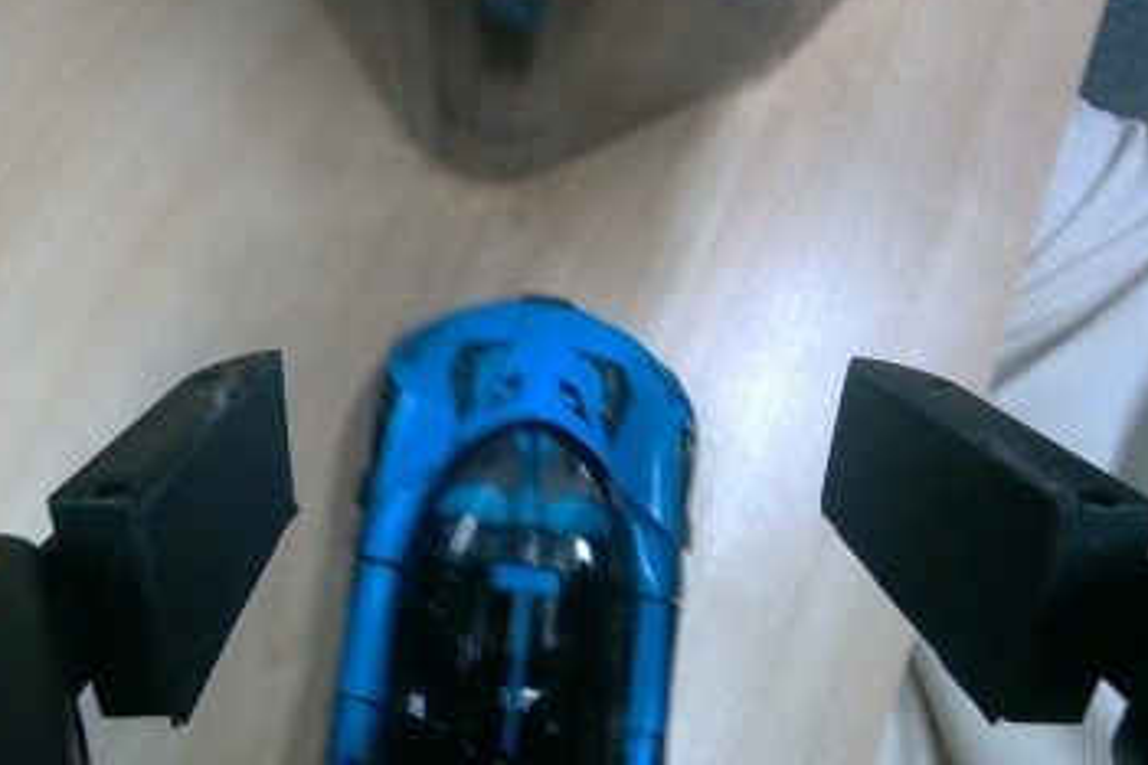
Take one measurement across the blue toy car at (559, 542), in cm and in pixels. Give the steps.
Real size ≈ 6.2 cm
Opposite edges: (363, 523), (679, 555)
Apparent size = √((679 − 363)² + (555 − 523)²) = 318 px
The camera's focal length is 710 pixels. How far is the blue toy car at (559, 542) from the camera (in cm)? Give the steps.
Depth = focal length × real size ÷ apparent size = 710 × 6.2 ÷ 318 = 13.8 cm
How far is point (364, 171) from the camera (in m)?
0.18
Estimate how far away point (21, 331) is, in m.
0.17
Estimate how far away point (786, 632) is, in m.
0.16
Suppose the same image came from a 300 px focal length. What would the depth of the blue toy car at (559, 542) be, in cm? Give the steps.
Depth = focal length × real size ÷ apparent size = 300 × 6.2 ÷ 318 = 5.8 cm
